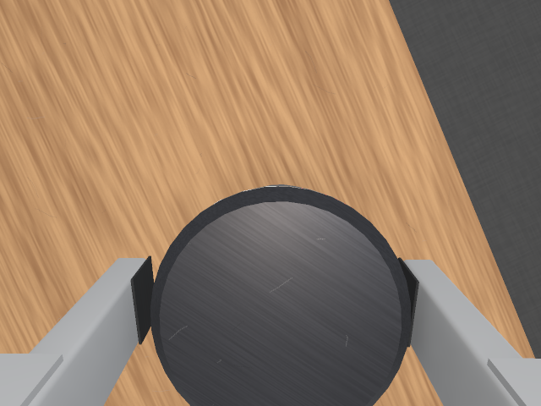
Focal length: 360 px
Estimate the camera's range to the can seen at (281,304). Round it. Tell me briefly. Answer: 10 cm from the camera.
Estimate the camera's range to the surface at (97,171). Round it. Tell me briefly. Answer: 21 cm from the camera.
Estimate the camera's range to the surface at (383,60). Round it. Tell me briefly. Answer: 20 cm from the camera.
Estimate the camera's range to the surface at (127,44). Round it. Tell me briefly. Answer: 20 cm from the camera.
Estimate the camera's range to the surface at (358,82). Round it. Tell me briefly. Answer: 20 cm from the camera.
Estimate the camera's range to the surface at (463,90). Round it. Tell me briefly. Answer: 20 cm from the camera.
So how far away from us is the surface at (115,71) in this picture? Round it. Answer in a sentence. Answer: It's roughly 20 cm from the lens.
